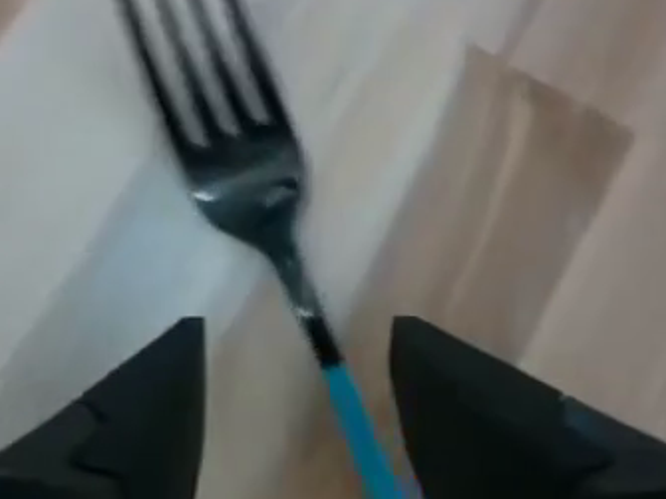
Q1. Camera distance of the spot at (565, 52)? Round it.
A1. 0.15 m.

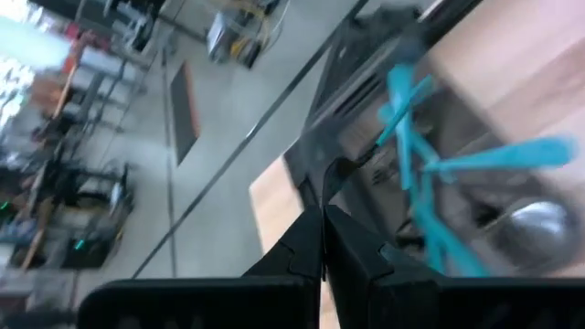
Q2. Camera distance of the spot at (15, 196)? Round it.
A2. 3.52 m.

